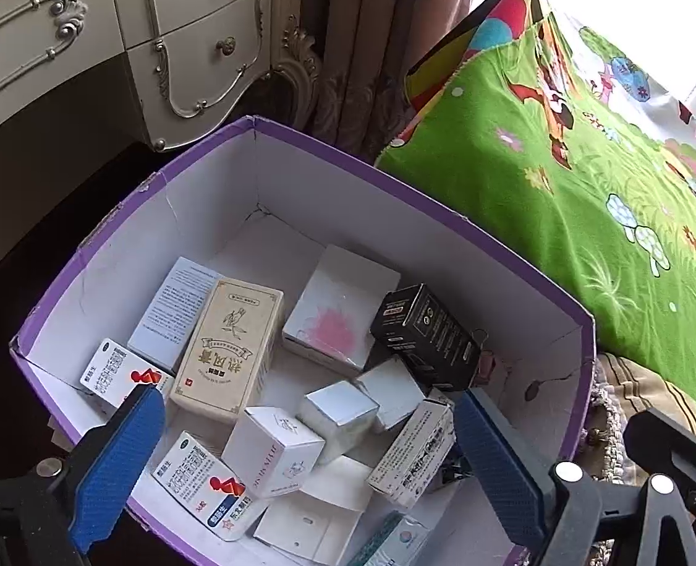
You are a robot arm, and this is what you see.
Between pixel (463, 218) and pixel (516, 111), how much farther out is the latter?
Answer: 37mm
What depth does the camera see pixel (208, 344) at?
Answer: 239mm
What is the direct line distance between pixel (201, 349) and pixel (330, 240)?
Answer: 153mm
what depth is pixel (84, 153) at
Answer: 795mm
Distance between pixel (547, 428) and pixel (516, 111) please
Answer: 250mm
